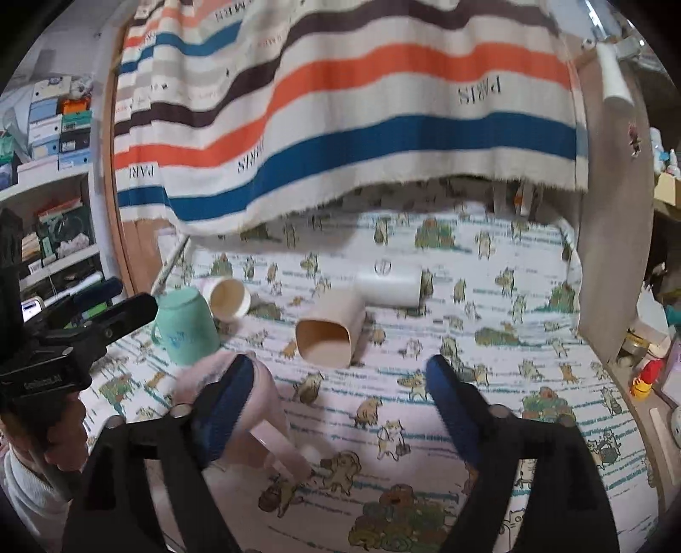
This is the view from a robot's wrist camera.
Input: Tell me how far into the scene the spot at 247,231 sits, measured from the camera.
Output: 577 mm
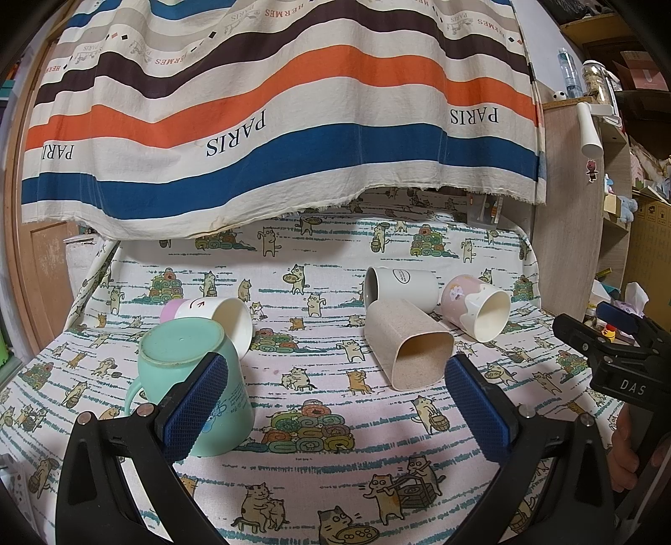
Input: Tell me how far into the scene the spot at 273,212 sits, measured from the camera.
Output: 333 mm
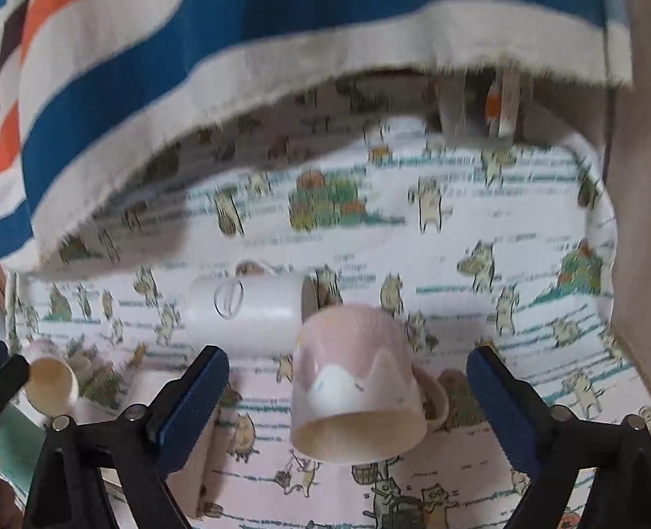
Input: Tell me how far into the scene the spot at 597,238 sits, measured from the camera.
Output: 232 mm
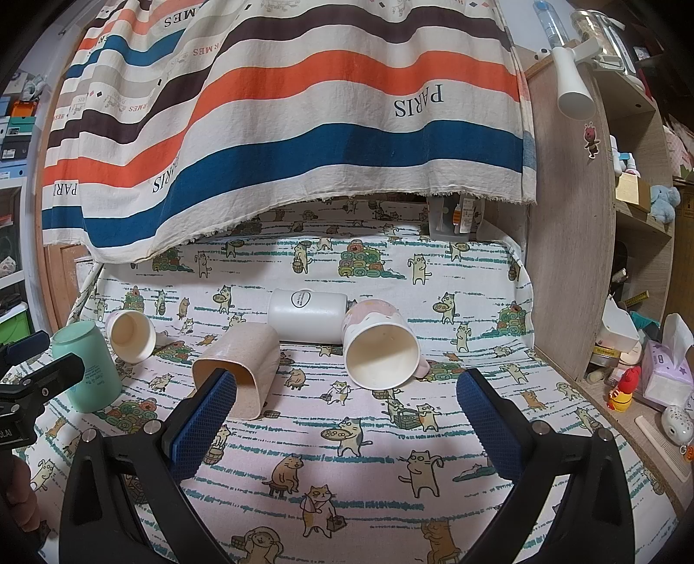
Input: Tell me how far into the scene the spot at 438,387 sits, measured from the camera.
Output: 291 mm
